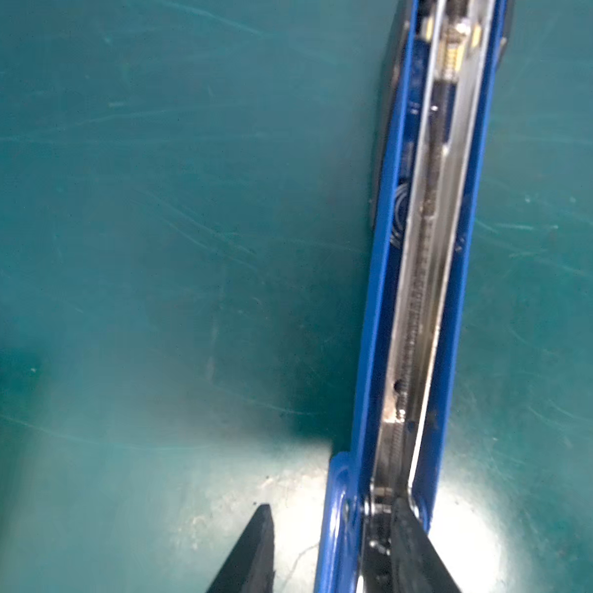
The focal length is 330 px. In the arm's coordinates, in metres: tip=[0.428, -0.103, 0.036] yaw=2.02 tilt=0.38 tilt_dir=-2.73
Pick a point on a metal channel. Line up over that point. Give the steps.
Metal channel: pixel (456, 23)
Spot straight below the gripper: (326, 460)
Gap right in the image ~ 0.039 m
Gap up in the image ~ 0.132 m
Image right, in the arm's axes = (cos(yaw), sin(yaw)) = (cos(2.02), sin(2.02)) = (-0.434, 0.901)
Image up, in the arm's axes = (-sin(yaw), cos(yaw)) = (-0.901, -0.434)
Move = gap right * image right + gap up * image up = 0.039 * (-0.434, 0.901) + 0.132 * (-0.901, -0.434) = (-0.136, -0.022) m
New position = tip + move = (0.428, -0.103) + (-0.136, -0.022) = (0.292, -0.125) m
Length of the move = sqrt((-0.136)**2 + (-0.022)**2) = 0.138 m
Lined up already (within 0.02 m)? 0.138 >= 0.02, so no
